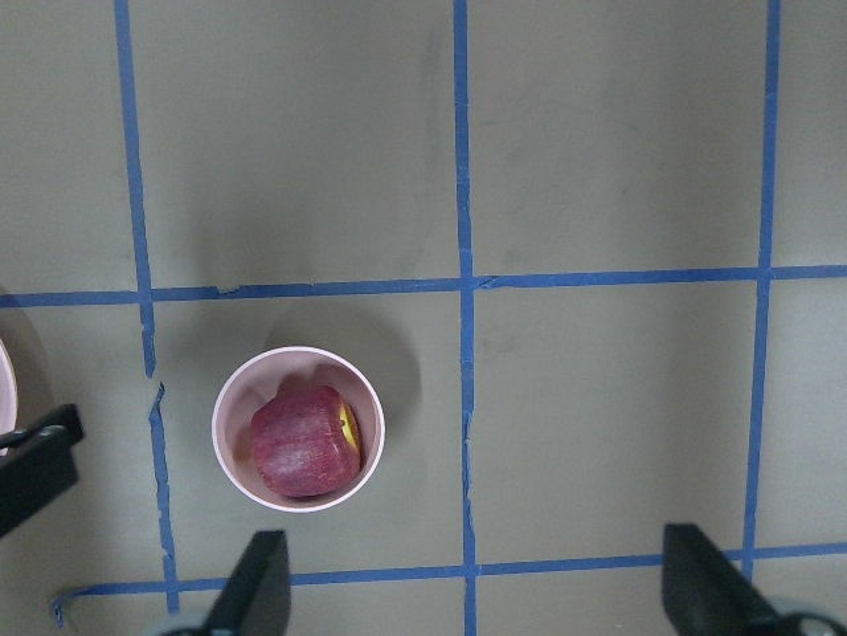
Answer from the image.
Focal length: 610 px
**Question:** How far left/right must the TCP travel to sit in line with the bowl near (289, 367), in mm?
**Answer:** 118 to the left

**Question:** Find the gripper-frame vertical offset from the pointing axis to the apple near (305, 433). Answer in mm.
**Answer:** 47 down

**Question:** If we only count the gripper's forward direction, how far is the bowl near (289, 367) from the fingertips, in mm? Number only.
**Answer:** 304

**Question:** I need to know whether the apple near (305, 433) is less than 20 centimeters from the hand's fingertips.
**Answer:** no

